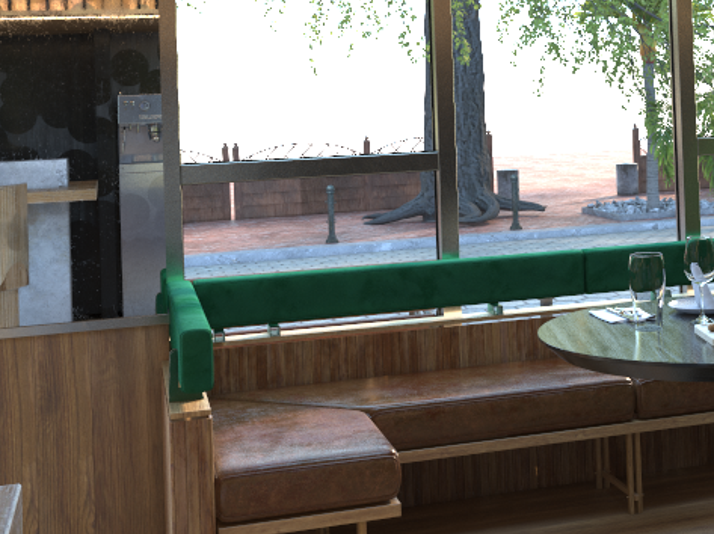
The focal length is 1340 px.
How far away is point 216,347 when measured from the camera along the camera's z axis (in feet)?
16.2

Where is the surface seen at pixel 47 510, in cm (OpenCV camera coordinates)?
(-91, 72, 445)

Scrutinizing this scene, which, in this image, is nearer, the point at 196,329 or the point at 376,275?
the point at 196,329

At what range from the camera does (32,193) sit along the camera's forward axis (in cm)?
434

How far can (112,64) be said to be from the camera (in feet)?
14.2

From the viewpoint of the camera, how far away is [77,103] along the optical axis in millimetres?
4328

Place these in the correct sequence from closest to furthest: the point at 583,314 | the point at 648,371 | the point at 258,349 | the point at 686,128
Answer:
the point at 648,371, the point at 583,314, the point at 258,349, the point at 686,128

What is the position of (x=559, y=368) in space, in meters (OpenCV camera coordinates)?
(0.70, 0.36, 4.69)

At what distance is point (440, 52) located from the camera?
4879 mm

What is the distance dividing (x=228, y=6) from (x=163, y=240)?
3.01 ft

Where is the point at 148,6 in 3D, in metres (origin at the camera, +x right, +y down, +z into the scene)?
(-0.65, -0.82, 4.33)

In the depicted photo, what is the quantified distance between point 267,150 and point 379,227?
1.61ft

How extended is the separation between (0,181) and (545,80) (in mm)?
1941

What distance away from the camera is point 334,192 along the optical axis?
4933 mm

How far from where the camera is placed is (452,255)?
16.3ft

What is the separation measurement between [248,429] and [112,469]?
0.54 meters

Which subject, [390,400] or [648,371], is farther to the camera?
[390,400]

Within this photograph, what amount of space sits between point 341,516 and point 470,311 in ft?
4.66

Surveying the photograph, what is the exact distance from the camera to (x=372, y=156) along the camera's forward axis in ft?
16.0

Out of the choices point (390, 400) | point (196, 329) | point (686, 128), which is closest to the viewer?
point (196, 329)

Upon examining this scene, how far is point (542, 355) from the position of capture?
492 cm

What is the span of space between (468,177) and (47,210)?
1497 millimetres

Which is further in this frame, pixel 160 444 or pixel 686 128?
pixel 686 128
